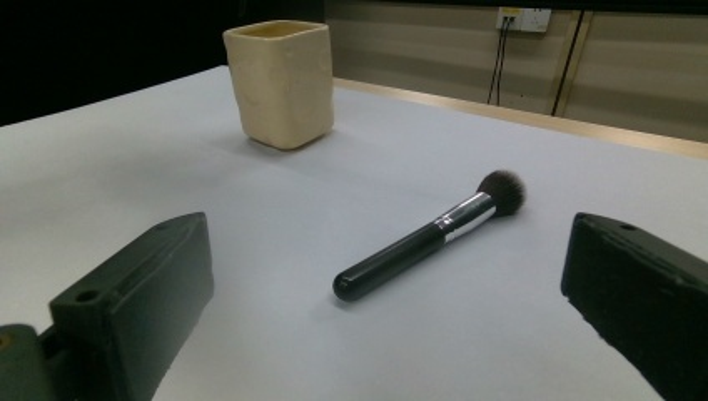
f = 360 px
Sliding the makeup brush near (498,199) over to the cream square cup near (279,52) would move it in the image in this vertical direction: up.
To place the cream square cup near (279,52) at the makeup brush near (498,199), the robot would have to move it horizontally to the right in the image.
